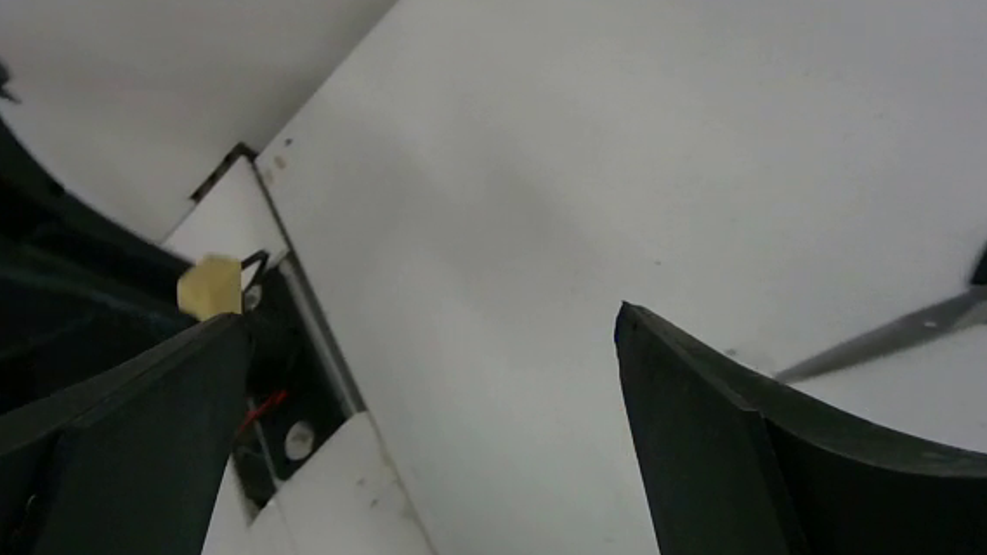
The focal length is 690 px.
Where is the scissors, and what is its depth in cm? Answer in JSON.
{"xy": [979, 307], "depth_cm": 29.5}
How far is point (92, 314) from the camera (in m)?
0.219
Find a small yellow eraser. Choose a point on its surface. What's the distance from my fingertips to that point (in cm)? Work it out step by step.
Where the fingertips would meet: pixel (431, 324), depth ≈ 14.9 cm
Small yellow eraser: pixel (207, 292), depth ≈ 22.2 cm
Ahead = object depth − fingertip depth = 22.2 − 14.9 = 7.3 cm
Right of the fingertips ≈ -7.6 cm
Down from the fingertips ≈ -0.1 cm
Distance = √(ahead² + right² + down²) = √(7.3² + (-7.6)² + (-0.1)²) = 10.5 cm
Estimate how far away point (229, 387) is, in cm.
13.5
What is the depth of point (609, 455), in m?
0.369
